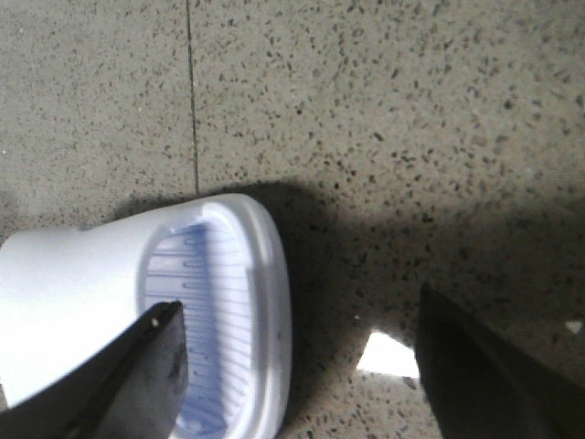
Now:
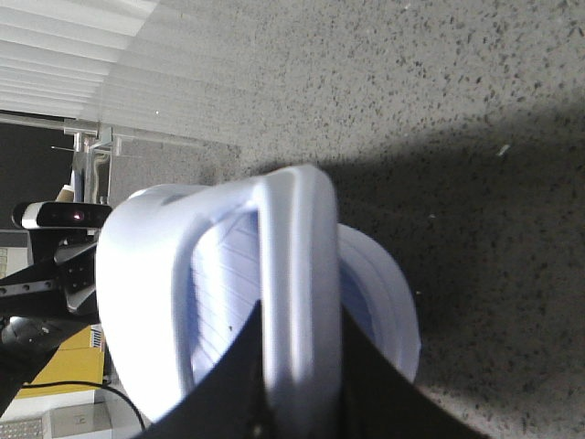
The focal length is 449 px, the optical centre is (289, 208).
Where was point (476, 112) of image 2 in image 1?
[69, 143]
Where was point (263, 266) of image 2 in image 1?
moved
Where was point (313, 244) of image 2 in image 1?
moved
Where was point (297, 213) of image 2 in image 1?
moved
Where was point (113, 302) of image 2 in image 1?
out of view
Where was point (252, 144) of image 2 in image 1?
out of view
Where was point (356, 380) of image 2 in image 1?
on the gripper
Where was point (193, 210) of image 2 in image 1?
moved
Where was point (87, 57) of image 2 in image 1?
out of view
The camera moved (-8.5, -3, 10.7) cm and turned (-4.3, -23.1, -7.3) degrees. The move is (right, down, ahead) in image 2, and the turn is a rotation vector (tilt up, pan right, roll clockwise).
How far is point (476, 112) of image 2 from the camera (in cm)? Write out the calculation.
In image 1: (69, 143)
Lens distortion: small
With the camera's turn undone = (69, 143) rotated by (4.3, 23.1, 7.3) degrees = (274, 102)
Shift in x = 274 - 476 = -202 px
Pixels from centre = 274 - 289 = -15 px
Depth = (focal length * move right - pixels from centre * move ahead) / shift = (449 * (-8.5) - (-15) * 10.7) / (-202) = (-3816.5 - (-160.5)) / (-202) = -3656 / (-202) = 18.1 cm
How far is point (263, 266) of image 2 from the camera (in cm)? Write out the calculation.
In image 1: it moved, so can't triangulate
Estimated depth: about 8.7 cm
